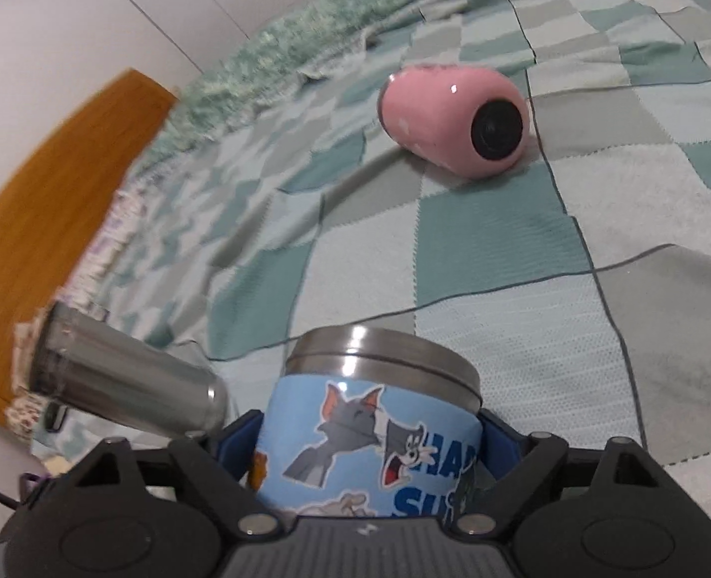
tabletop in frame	0.
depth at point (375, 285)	243 millimeters.
